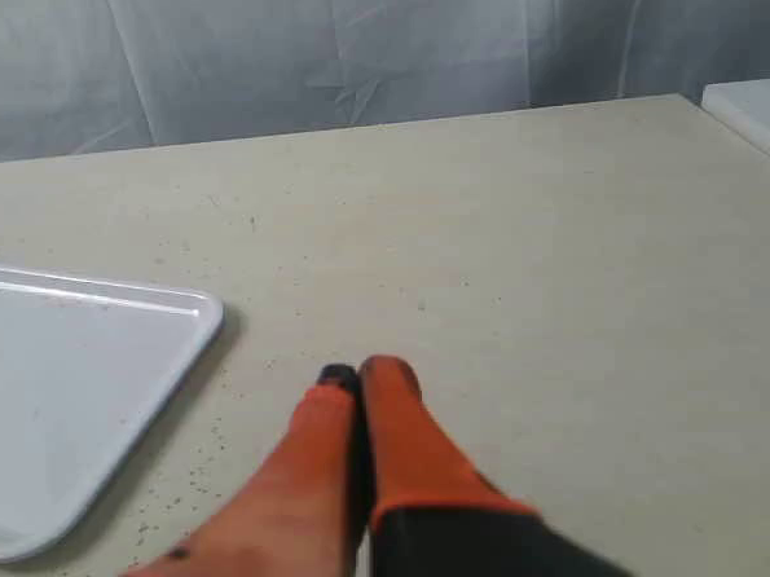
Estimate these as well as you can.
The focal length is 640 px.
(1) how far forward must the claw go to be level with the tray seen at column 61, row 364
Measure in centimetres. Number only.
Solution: 24.9
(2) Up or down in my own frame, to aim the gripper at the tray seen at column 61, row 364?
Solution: down
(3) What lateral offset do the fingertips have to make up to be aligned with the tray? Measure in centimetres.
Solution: left: 18.1
